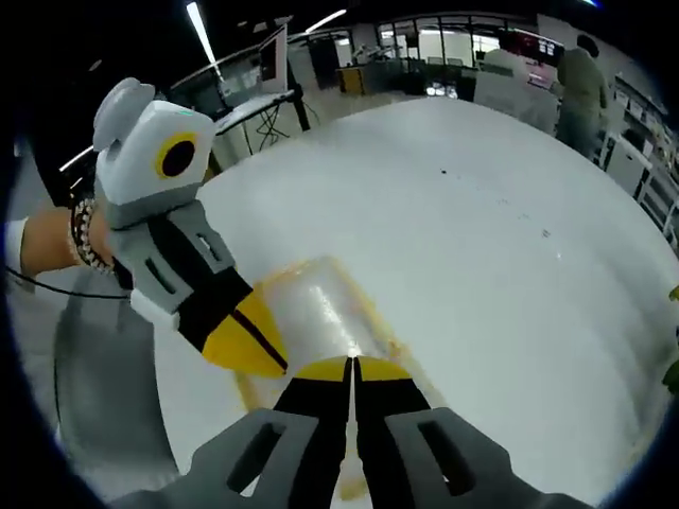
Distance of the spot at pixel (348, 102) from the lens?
366.5 cm
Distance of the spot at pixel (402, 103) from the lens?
72.9 cm
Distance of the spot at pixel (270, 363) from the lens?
11.3 cm
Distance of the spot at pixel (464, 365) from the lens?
17.5 cm
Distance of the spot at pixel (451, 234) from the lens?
27.4 cm
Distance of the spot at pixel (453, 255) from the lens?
25.5 cm
